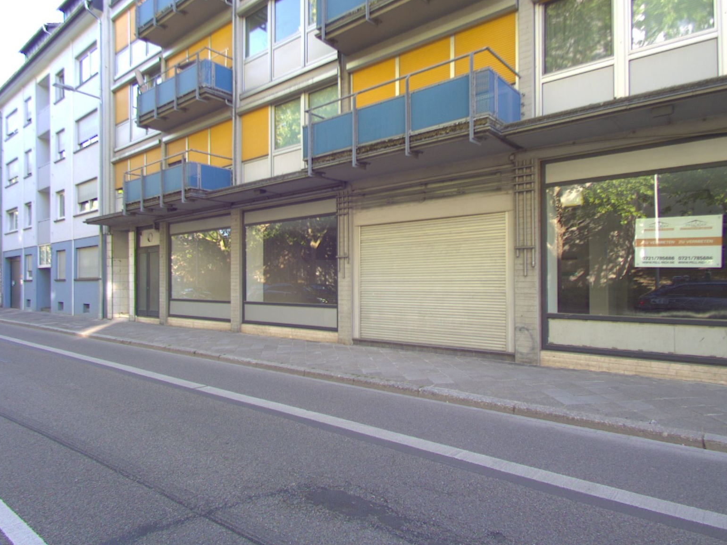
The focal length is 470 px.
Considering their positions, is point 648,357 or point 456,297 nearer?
point 648,357

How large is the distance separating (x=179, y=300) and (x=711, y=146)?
1434cm

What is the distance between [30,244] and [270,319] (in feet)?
63.6

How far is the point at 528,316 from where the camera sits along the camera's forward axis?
8.12 meters

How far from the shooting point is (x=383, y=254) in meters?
10.0

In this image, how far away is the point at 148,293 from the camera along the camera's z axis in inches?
636

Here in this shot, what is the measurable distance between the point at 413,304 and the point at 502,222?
7.61 ft

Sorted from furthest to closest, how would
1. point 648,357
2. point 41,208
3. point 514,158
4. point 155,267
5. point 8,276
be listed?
1. point 8,276
2. point 41,208
3. point 155,267
4. point 514,158
5. point 648,357

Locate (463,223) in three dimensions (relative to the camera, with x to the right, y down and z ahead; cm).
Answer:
(184, -89, 895)

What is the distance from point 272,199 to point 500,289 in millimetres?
6166

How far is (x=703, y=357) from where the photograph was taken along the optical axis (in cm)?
678

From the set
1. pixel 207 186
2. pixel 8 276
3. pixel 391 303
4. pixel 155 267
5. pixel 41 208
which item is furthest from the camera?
pixel 8 276

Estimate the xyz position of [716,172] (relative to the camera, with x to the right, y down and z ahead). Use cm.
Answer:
(511, -141, 725)

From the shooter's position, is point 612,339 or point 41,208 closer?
point 612,339

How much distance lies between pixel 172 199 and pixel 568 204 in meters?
9.64

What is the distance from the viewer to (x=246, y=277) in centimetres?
1285

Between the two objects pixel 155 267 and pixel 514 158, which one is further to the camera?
pixel 155 267

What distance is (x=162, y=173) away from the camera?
12.7 m

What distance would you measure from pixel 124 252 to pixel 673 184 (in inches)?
697

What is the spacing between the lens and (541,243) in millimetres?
8008

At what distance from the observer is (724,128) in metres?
6.59

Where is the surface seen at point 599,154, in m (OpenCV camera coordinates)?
(3.67, -1.78, 7.66)

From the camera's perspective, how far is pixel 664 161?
707 cm
